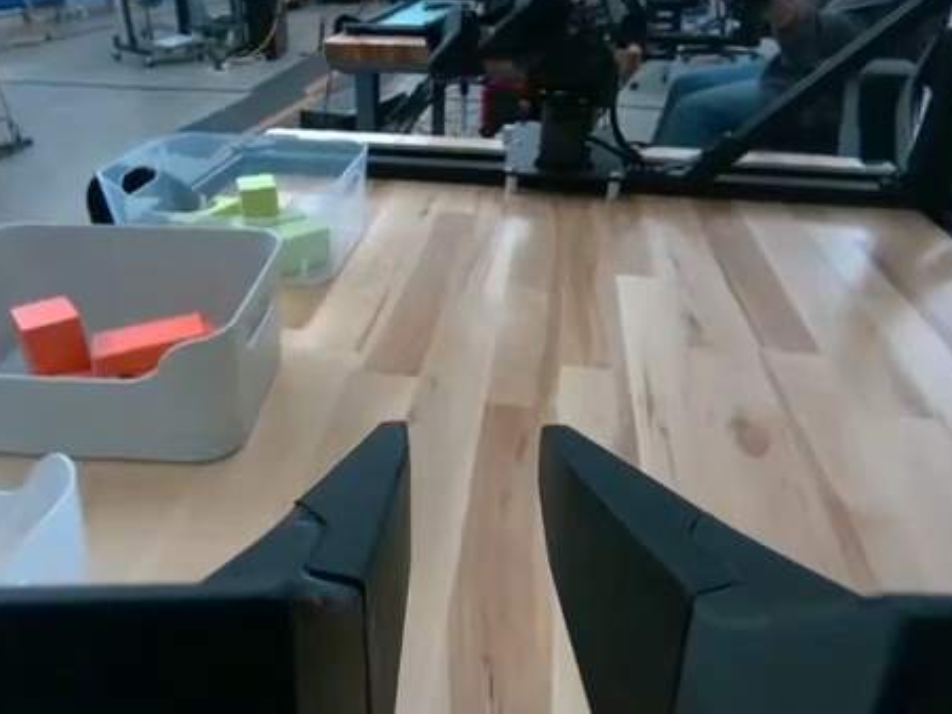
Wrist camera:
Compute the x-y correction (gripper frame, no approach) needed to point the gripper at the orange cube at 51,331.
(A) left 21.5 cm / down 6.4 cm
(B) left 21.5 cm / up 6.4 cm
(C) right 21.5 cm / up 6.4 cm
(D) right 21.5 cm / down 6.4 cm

A

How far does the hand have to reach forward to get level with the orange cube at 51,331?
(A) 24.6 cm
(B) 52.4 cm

A

